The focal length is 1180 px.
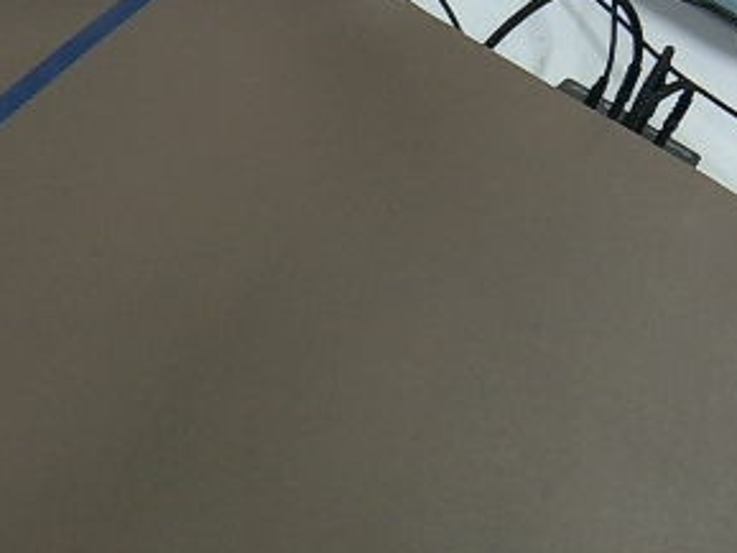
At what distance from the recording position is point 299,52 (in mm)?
548

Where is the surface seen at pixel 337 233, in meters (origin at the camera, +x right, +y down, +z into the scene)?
(-0.013, -0.018, 0.492)

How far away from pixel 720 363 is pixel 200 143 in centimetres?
23.9

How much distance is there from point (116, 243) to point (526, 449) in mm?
180

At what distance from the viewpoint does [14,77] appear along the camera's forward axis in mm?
506

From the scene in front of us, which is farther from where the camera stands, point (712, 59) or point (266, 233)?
point (712, 59)

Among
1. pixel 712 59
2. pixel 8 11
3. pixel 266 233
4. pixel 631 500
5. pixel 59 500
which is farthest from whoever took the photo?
pixel 712 59

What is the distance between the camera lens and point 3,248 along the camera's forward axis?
45.7 cm

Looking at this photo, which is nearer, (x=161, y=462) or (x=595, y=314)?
(x=161, y=462)

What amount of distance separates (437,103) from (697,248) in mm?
135

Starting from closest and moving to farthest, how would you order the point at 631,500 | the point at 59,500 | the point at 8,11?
1. the point at 59,500
2. the point at 631,500
3. the point at 8,11

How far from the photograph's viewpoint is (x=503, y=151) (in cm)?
53.8

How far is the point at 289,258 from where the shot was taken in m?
0.480

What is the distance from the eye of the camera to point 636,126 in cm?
64.0

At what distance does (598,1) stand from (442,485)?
0.419m

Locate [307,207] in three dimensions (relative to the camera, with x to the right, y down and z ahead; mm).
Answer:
(-26, -29, 497)

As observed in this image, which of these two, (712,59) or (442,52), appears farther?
(712,59)

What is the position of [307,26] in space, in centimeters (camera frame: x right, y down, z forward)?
(-2.8, -11.6, 55.9)

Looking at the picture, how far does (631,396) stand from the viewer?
0.473m

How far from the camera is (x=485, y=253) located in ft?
1.646

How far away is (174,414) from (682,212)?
25.2 centimetres

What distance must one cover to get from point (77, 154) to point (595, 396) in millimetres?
232

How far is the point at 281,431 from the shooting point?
43.4 centimetres
